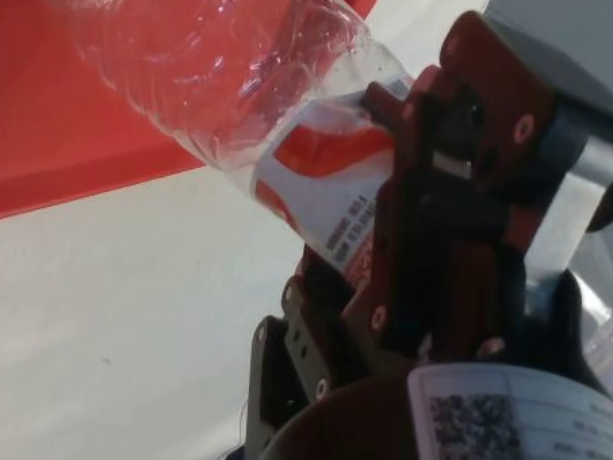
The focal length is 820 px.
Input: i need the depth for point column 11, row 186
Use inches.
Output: It's about 14 inches away.
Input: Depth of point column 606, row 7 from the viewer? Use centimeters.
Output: Roughly 116 centimeters.
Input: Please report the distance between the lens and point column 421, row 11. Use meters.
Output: Close to 0.56 meters.
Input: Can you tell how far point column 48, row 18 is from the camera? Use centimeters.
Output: It's about 31 centimeters away.
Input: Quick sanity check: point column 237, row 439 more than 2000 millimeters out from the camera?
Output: No.
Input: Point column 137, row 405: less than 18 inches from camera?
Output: No.
